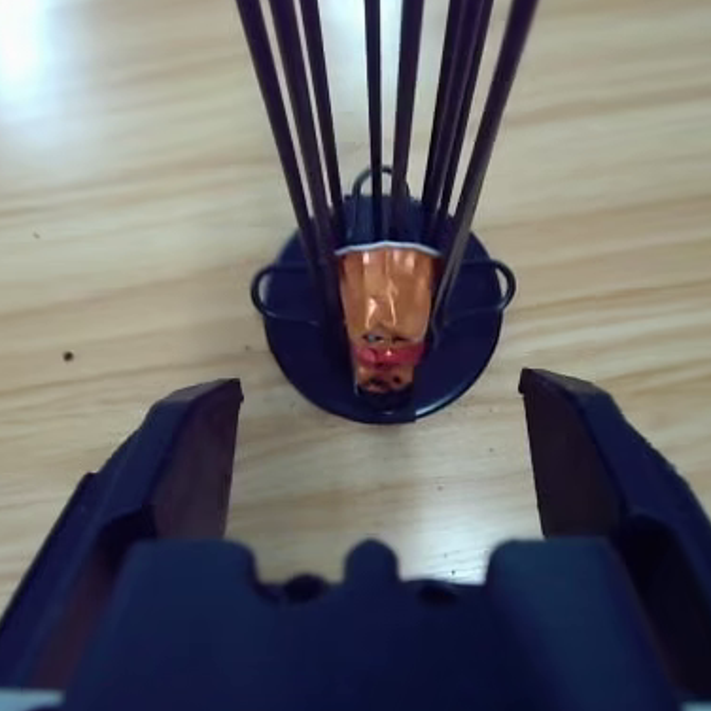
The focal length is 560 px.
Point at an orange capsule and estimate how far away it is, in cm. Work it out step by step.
Location: (382, 309)
Edge pixels: (345, 320), (430, 314)
Span in pixels = sqrt((430 - 345)**2 + (320 - 314)**2) = 85 px
Actual span ~ 2.5 cm
Depth = focal length * actual span / span in pixels = 560 * 2.5 / 85 = 16.5 cm
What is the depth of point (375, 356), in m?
0.19
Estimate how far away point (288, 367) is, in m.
0.26
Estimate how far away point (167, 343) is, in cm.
26.3
